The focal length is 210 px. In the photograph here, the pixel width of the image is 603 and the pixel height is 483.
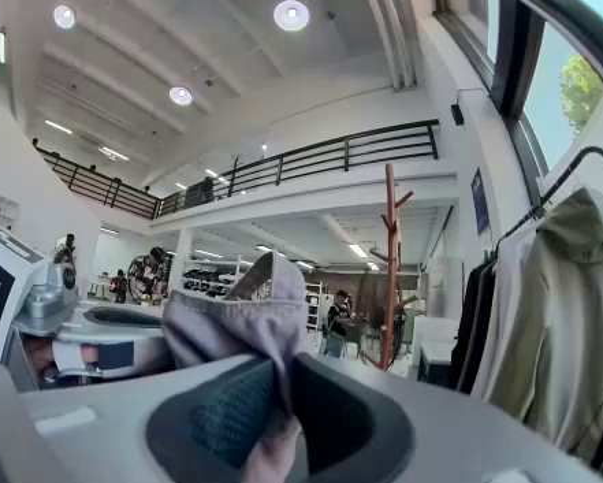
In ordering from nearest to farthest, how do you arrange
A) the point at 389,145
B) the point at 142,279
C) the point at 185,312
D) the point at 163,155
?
1. the point at 185,312
2. the point at 142,279
3. the point at 389,145
4. the point at 163,155

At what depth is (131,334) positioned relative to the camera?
0.105 meters

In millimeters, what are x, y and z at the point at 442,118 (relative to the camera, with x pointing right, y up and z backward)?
(1852, 1610, -2227)

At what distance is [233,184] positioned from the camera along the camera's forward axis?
422.7 centimetres

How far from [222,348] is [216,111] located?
20.766 feet

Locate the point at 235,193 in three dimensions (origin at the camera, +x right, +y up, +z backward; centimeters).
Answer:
(-136.8, 101.7, -415.4)

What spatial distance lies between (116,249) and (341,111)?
719.4 cm

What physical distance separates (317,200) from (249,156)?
2.657 metres

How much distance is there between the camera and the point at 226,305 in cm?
9.6

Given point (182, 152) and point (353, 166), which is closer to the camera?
point (353, 166)

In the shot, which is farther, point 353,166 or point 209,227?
point 209,227

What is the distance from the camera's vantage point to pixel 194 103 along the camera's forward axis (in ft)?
14.210

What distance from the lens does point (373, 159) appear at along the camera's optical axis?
2891 mm

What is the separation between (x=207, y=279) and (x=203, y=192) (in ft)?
7.328

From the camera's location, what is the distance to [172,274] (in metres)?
4.286

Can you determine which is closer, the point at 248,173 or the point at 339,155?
the point at 339,155

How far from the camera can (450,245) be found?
2591 millimetres

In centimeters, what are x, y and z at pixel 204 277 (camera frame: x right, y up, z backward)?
(-199.0, -72.5, -392.5)

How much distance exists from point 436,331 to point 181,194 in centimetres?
628.7

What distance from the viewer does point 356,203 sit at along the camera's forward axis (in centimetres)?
263.1

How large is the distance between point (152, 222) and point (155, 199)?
36.15 inches

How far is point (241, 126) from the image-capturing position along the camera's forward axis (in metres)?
4.427

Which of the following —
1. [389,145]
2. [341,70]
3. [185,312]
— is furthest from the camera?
[341,70]
